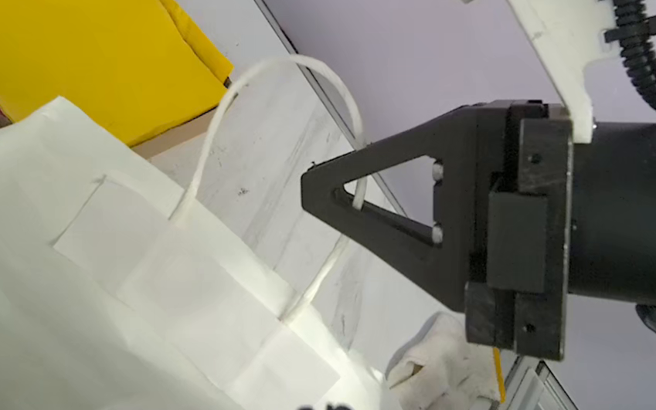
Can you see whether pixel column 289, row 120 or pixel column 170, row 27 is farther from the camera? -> My answer is pixel column 289, row 120.
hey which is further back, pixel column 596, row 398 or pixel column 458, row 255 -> Pixel column 596, row 398 is farther.
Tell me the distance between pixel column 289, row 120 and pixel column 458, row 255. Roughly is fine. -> roughly 0.49 meters
